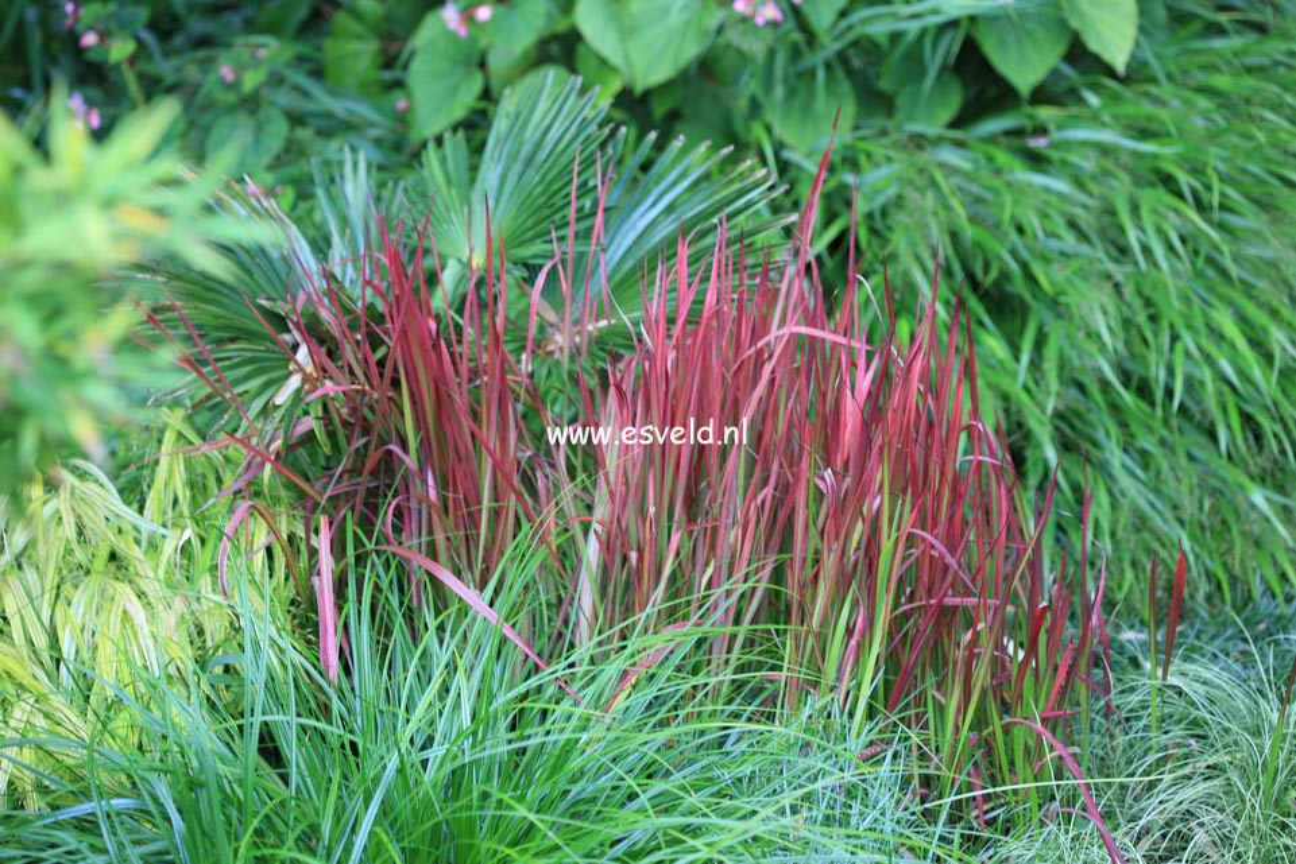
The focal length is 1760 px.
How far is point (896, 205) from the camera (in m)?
1.935
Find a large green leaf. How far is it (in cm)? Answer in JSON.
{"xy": [441, 77], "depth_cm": 207.3}
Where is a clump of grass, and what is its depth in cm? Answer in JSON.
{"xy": [679, 527], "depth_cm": 138.0}
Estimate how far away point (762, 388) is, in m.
1.379
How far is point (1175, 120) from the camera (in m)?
1.964
